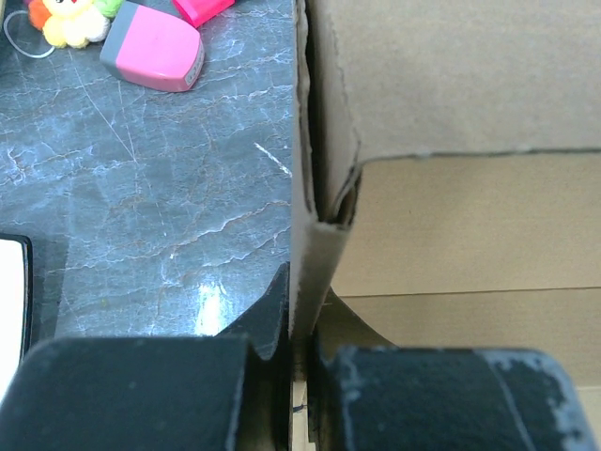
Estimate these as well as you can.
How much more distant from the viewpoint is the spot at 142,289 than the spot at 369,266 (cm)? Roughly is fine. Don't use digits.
Three centimetres
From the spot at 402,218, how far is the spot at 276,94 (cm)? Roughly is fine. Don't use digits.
Thirteen centimetres
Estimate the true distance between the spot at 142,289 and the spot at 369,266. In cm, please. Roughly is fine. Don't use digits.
Thirteen centimetres
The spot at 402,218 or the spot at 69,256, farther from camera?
The spot at 69,256
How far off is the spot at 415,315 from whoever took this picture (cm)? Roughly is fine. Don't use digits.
Twenty-one centimetres
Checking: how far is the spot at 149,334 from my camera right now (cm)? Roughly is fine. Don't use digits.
Twenty-one centimetres
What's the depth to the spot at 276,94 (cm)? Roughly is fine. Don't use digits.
Twenty-four centimetres
